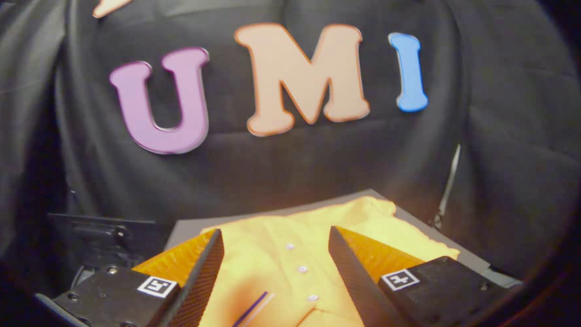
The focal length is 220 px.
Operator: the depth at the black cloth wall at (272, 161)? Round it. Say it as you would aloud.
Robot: twenty-two inches
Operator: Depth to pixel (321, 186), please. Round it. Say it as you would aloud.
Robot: twenty-four inches
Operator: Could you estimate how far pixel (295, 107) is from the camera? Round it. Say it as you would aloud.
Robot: twenty inches
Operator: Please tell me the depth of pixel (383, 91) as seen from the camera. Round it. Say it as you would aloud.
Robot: twenty-one inches
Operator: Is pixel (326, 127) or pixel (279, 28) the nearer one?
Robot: pixel (279, 28)
